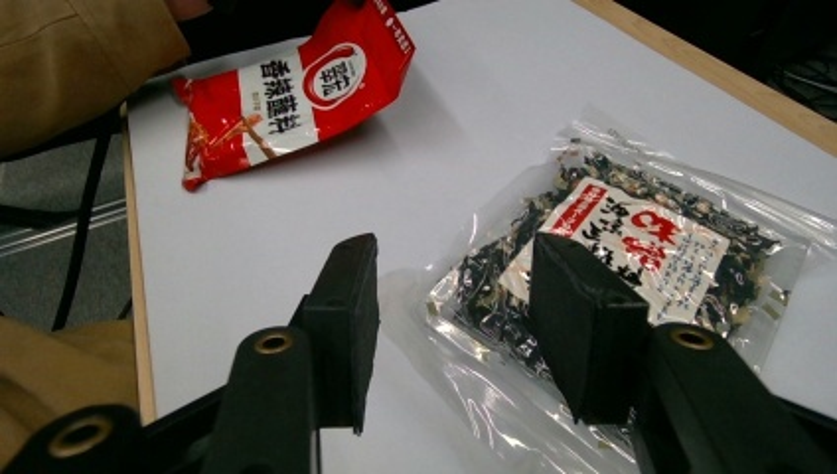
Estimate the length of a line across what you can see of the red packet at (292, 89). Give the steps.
True size ≈ 20.0 cm
Edges: (188, 140), (407, 34)
Size in pixels = √((407 - 188)² + (140 - 34)²) = 243 px
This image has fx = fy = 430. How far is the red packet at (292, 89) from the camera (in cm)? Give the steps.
Distance = focal length × true size / size in pixels = 430 × 20.0 / 243 = 35.4 cm
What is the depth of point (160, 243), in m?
0.308
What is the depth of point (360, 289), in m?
0.079
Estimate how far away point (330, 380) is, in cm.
7.4
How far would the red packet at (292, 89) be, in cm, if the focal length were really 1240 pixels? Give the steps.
Distance = focal length × true size / size in pixels = 1240 × 20.0 / 243 = 102.1 cm
